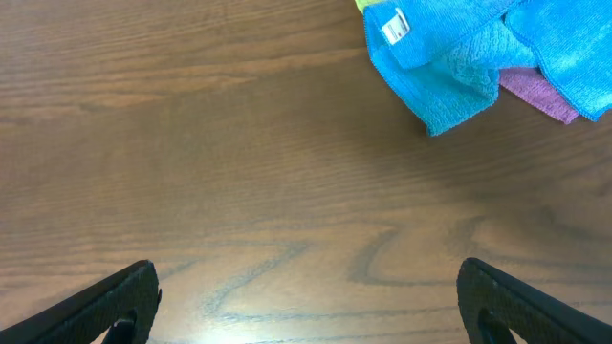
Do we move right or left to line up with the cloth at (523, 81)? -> Right!
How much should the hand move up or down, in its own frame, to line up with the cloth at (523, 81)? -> It's 1 inch up in the gripper's frame.
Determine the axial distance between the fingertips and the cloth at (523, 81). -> About 9 inches, forward only.
